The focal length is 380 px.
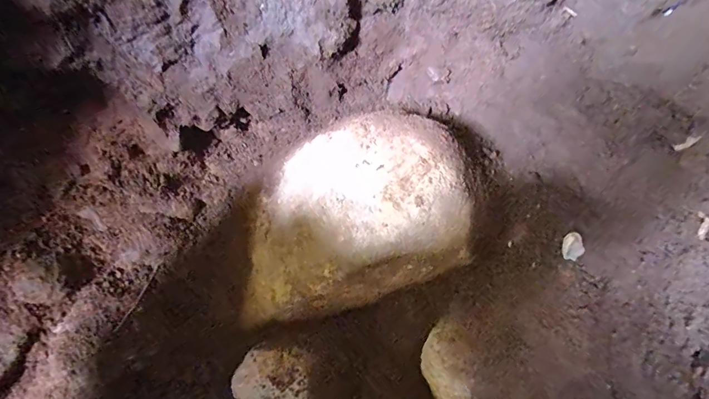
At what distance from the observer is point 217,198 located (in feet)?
1.912

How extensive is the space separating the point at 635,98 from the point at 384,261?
0.949 ft

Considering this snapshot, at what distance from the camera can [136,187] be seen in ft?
1.712

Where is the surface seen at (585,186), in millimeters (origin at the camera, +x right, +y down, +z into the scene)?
(262, -14, 434)

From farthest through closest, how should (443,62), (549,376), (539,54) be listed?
(443,62) → (539,54) → (549,376)

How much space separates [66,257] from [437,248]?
0.474 metres

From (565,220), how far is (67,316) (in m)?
0.625

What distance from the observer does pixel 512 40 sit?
428 millimetres

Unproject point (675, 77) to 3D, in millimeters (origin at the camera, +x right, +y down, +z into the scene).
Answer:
(290, -110, 345)

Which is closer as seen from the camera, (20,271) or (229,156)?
(20,271)

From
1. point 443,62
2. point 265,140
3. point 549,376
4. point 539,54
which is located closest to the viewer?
point 549,376

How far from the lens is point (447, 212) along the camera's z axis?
15.53 inches

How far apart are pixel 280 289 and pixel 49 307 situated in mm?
293

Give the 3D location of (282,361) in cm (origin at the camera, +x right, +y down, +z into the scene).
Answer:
(-8.9, 20.3, 47.6)

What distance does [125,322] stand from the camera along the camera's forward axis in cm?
49.9

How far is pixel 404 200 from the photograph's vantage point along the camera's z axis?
1.256ft

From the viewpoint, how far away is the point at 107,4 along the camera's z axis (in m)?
0.396

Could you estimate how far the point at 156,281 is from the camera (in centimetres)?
53.3

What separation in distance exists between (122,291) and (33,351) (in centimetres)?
11.1

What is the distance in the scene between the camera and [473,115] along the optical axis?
0.500 metres

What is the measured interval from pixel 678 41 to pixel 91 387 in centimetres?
74.6

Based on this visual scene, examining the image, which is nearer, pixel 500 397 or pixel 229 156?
pixel 500 397

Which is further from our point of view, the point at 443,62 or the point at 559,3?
the point at 443,62
